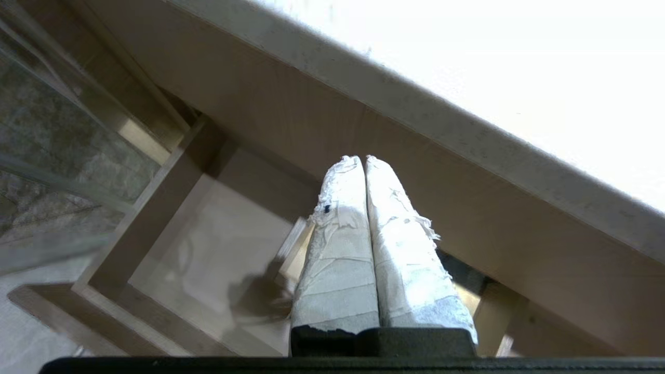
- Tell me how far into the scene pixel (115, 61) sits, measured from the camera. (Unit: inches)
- 20.2in
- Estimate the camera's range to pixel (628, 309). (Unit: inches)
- 13.4in
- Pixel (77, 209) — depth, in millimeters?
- 941mm
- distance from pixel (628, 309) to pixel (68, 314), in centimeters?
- 69.9cm
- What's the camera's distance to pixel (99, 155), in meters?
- 0.963m
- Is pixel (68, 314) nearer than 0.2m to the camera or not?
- no
